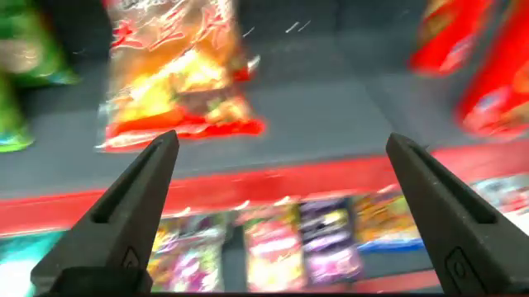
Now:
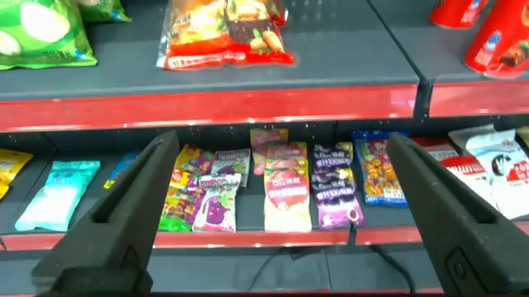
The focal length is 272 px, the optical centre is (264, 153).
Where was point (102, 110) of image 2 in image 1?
[27, 213]
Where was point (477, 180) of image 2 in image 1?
hidden
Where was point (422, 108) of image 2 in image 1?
hidden
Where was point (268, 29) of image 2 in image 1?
[225, 98]
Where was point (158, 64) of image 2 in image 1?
[97, 145]
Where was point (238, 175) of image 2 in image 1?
[218, 230]
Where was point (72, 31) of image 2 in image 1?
out of view
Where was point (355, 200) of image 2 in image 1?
[348, 248]
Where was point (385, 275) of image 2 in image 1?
out of view
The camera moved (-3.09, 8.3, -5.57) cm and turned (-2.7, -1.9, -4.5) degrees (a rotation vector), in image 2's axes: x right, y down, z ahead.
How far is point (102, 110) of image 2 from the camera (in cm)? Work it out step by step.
In image 1: (27, 213)
Lens distortion: small
Corrected for the turn = (27, 213) rotated by (2.7, 1.9, 4.5) degrees = (41, 181)
Disparity in y = 181 - 110 = 71 px
Pixels from centre = 181 - 153 = 28 px
Depth = (focal length × move down - pixels from centre × move ahead) / disparity = (272 × 8.3 - 28 × (-5.57)) / 71 = (2257.6 - (-155.96)) / 71 = 2413.56 / 71 = 34.0 cm
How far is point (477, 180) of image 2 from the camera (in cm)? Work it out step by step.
In image 1: hidden, so can't triangulate
Depth ≈ 66.5 cm
